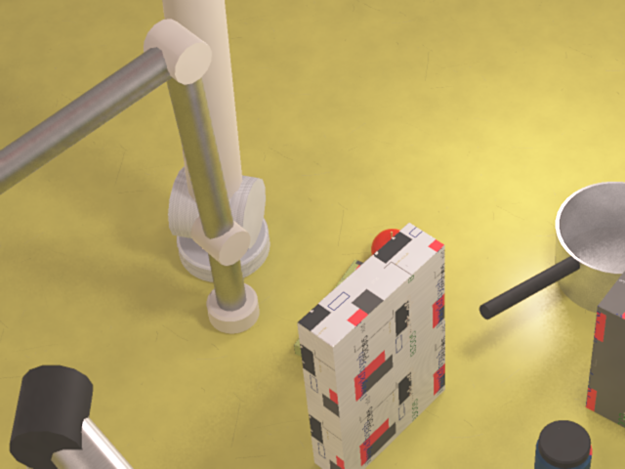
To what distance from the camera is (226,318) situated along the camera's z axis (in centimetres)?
208.4

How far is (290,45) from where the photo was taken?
250.3cm

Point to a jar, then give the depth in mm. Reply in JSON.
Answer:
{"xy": [563, 447], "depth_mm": 1792}

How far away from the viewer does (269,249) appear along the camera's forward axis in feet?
7.216

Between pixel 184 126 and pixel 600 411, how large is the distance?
0.665 meters

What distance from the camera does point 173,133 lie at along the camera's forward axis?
2.383 m

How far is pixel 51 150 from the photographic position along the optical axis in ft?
5.595

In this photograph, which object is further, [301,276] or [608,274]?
[301,276]

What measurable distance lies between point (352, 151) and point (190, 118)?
0.568 meters

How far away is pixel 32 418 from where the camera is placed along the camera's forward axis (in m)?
1.180

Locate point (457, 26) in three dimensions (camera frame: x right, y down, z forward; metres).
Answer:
(0.242, -0.347, 2.504)

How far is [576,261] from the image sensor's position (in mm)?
2032

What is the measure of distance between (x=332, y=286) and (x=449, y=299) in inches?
6.66

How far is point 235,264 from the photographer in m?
2.026

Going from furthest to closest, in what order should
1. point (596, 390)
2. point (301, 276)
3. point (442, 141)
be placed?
point (442, 141), point (301, 276), point (596, 390)

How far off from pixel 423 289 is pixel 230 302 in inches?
14.22

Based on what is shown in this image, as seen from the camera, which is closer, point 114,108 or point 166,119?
point 114,108

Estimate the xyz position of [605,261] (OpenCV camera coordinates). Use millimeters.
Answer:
(420, 38, 2144)
